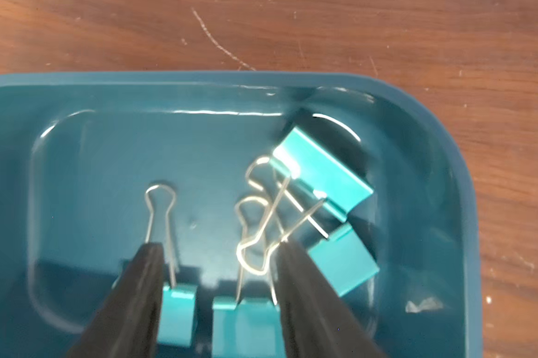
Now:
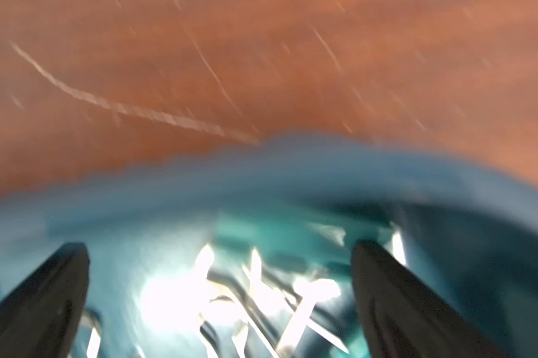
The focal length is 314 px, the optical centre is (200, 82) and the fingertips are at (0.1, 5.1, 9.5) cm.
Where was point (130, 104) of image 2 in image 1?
[250, 64]
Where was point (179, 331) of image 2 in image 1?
[223, 207]
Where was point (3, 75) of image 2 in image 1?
[181, 24]
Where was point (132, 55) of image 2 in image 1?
[260, 36]
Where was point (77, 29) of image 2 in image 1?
[233, 12]
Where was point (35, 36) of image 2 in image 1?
[207, 8]
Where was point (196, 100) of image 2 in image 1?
[288, 70]
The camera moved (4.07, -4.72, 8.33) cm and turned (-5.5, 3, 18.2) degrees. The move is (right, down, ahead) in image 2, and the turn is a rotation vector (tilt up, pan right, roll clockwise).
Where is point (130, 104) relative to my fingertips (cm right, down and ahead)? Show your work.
Match in image 1: (250, 64)
Lens distortion: small
Without the rotation = (250, 64) rotated by (5.5, -3, -18.2) degrees = (221, 22)
Shift in x = 221 − 130 = 91 px
Pixels from centre = 221 − 200 = 21 px
Depth = (focal length × move right − pixels from centre × move ahead) ÷ shift = (314 × 4.07 − 21 × 8.33) ÷ 91 = (1277.98 − 174.93) ÷ 91 = 1103.05 ÷ 91 = 12.1 cm
Right of the camera = (x − centre x) × depth ÷ focal length = (130 − 200) × 12.1 ÷ 314 = -2.7 cm
Down from the camera = (y − centre y) × depth ÷ focal length = (104 − 82) × 12.1 ÷ 314 = 0.8 cm
From the fingertips = (right, down, depth) − fingertips = (-2.7, 0.8, 12.1) − (0.1, 5.1, 9.5) = (-2.8, -4.3, 2.6) cm
Is that point where the fingertips would close? no
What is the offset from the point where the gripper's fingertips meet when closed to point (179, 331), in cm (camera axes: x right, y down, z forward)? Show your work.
Match in image 1: (223, 207)
Lens distortion: small
Without the rotation = (223, 207) rotated by (5.5, -3, -18.2) degrees = (238, 163)
Shift in y = 163 − 331 = -168 px
Pixels from centre = 163 − 82 = 81 px
Depth = (focal length × move down − pixels from centre × move ahead) ÷ shift = (314 × (-4.72) − 81 × 8.33) ÷ (-168) = (-1482.08 − 674.73) ÷ (-168) = -2156.81 ÷ (-168) = 12.8 cm
Right of the camera ≈ -0.9 cm
Down from the camera ≈ 9.5 cm
From the fingertips = (right, down, depth) − fingertips = (-0.9, 9.5, 12.8) − (0.1, 5.1, 9.5) = (-1.0, 4.4, 3.3) cm
Is that point where the fingertips would close? no
